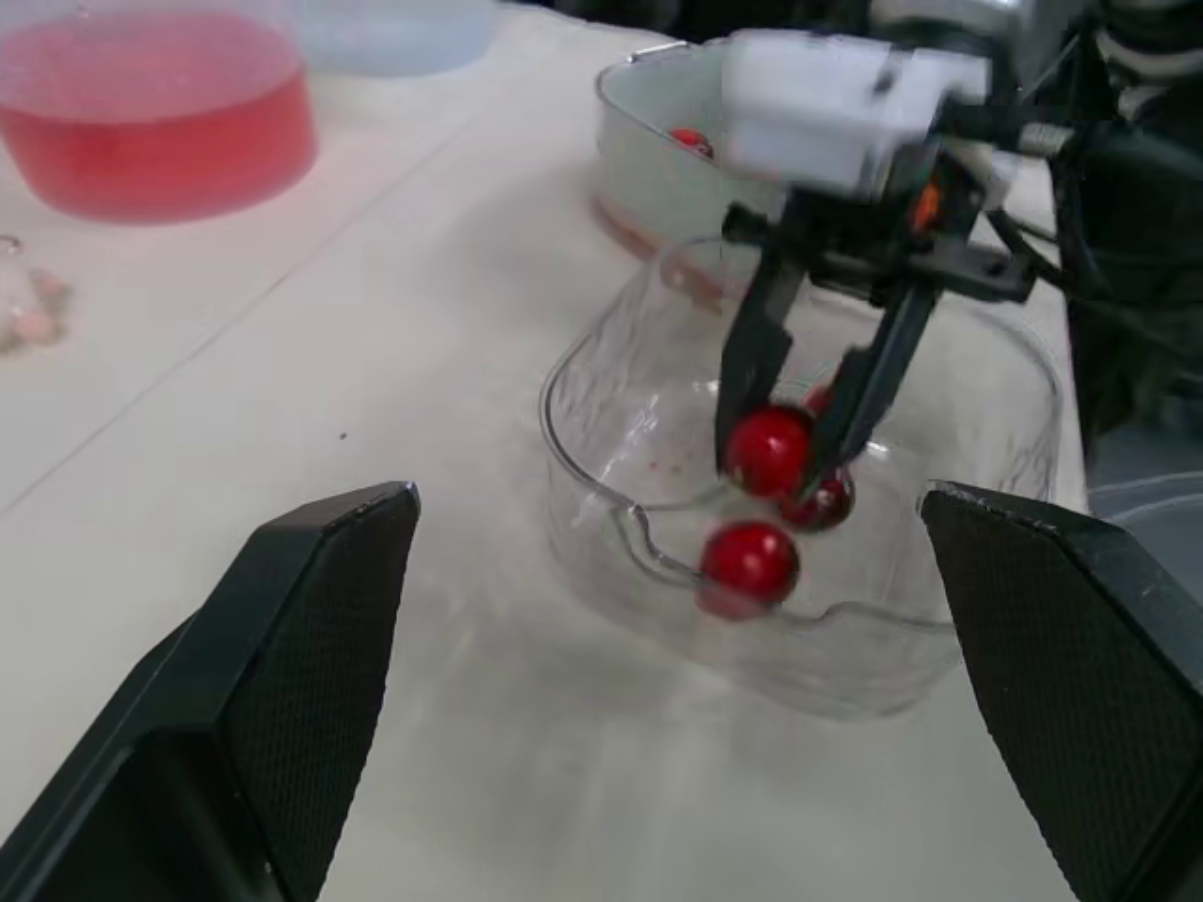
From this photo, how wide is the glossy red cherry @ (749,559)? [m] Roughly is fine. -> To fit around the glossy red cherry @ (749,559), the fingers should spread 0.03 m.
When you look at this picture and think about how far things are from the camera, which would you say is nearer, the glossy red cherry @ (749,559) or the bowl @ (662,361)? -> Depth-wise, of the glossy red cherry @ (749,559) and the bowl @ (662,361), the nearer is the glossy red cherry.
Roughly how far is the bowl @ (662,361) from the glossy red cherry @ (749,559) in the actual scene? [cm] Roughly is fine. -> The direct distance between the bowl @ (662,361) and the glossy red cherry @ (749,559) works out to 13 cm.
